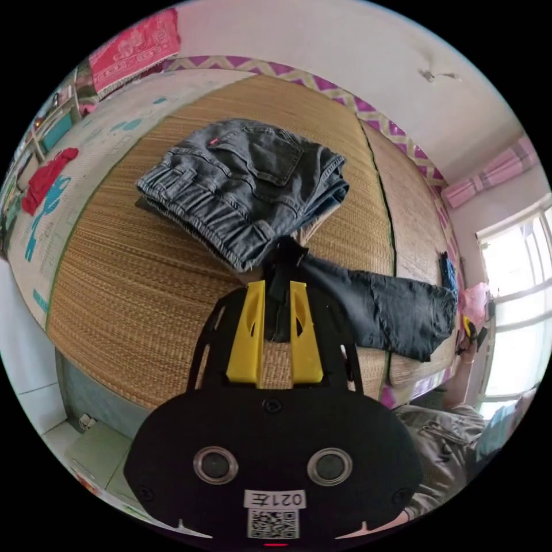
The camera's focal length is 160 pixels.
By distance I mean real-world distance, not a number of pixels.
distance from the spot at pixel <144, 287> to the spot at pixel <162, 303> is roughly 0.035 metres
In camera coordinates, the spot at pixel <159, 265> has a depth of 0.177 metres.
The camera sees the spot at pixel <154, 286> at a depth of 0.172 metres.
The spot at pixel <149, 287> lies at roughly 0.170 metres from the camera.
distance from the spot at pixel <159, 265> to the spot at pixel <269, 364> is roughly 0.201 metres
Looking at the spot at pixel <144, 287> and the spot at pixel <411, 347>, what sits nearer the lens is the spot at pixel <144, 287>.
Of the spot at pixel <269, 364> and the spot at pixel <162, 303>, the more remote from the camera is the spot at pixel <269, 364>.
The segment joining the spot at pixel <154, 286> and the spot at pixel <411, 347> has a length of 0.521 metres.
